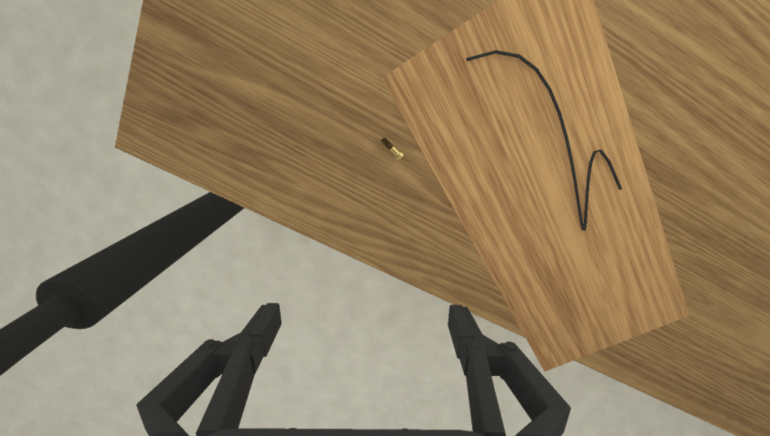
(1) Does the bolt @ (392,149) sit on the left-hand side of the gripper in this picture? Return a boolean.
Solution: False
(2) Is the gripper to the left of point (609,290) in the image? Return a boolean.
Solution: True
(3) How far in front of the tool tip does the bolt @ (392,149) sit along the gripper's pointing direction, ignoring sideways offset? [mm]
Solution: 234 millimeters.
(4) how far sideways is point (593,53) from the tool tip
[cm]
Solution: Right by 23.9 centimeters.
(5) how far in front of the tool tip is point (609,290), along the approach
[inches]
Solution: 9.6 inches.
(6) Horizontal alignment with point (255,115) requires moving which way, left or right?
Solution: Left.
